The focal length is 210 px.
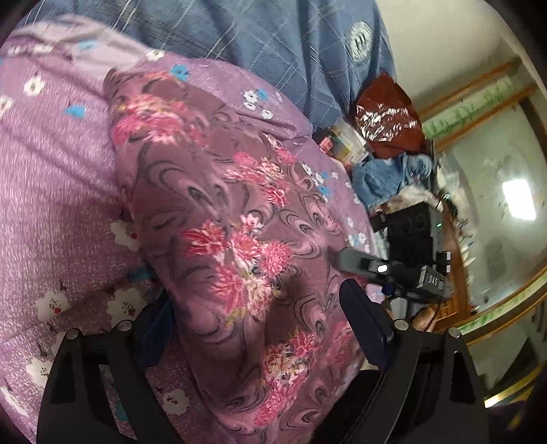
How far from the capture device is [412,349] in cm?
5.1

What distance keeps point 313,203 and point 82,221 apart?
0.645 ft

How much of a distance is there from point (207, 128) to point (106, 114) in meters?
0.089

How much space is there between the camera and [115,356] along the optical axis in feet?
0.159

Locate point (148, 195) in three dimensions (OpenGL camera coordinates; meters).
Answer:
(-0.058, 0.014, -0.094)

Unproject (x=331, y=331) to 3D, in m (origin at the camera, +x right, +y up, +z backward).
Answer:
(0.059, -0.093, -0.158)

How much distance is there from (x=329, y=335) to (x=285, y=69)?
41.6cm

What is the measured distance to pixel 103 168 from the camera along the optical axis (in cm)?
10.4

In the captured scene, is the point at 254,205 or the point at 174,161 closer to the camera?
the point at 174,161

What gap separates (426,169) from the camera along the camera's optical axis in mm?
571

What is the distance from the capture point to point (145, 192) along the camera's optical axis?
0.309 ft

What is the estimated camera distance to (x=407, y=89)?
1.060m

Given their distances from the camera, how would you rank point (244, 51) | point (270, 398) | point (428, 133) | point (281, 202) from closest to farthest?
point (270, 398) < point (281, 202) < point (244, 51) < point (428, 133)

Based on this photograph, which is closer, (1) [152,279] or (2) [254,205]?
(1) [152,279]

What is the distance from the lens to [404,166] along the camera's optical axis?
58.4 centimetres

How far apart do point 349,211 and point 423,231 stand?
0.787 feet

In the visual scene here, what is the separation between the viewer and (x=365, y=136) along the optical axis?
0.554 m

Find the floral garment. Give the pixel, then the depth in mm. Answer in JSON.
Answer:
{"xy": [233, 219], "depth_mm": 122}

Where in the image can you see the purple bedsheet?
(55, 177)
